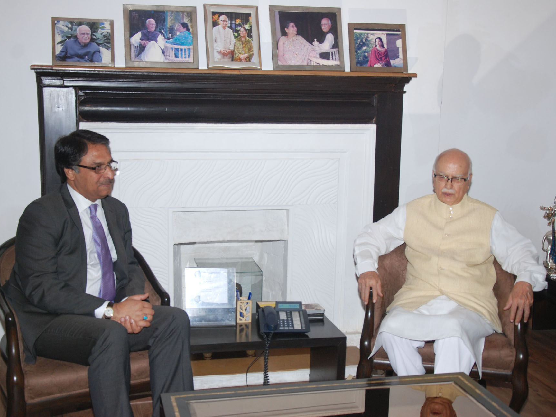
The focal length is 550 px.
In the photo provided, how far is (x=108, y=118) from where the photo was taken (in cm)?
293

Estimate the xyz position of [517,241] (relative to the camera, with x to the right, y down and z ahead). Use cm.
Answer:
(114, 16, 266)

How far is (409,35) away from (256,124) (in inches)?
42.3

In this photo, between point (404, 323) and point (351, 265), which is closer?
point (404, 323)

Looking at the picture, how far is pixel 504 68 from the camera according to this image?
3488 millimetres

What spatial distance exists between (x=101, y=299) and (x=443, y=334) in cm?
149

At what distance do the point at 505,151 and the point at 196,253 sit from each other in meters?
2.08

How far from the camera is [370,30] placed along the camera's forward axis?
324 centimetres

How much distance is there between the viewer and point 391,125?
10.9ft

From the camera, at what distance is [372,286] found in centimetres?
258

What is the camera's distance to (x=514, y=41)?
3486 mm

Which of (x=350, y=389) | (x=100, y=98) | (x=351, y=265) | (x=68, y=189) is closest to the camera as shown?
(x=350, y=389)

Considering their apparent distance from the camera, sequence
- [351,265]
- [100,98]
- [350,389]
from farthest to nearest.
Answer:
[351,265], [100,98], [350,389]

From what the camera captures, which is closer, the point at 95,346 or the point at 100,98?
the point at 95,346

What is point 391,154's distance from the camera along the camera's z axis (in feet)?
10.9

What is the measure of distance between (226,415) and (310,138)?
181 cm

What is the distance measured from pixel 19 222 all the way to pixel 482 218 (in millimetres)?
2125

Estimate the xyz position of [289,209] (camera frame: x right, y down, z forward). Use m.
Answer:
(0.07, 0.01, 3.32)

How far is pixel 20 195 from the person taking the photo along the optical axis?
2923 mm

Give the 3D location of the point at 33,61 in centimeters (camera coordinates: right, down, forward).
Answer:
(-126, -76, 285)

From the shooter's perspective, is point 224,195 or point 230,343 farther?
point 224,195

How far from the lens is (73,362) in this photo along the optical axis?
2221 millimetres

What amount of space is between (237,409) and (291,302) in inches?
36.2
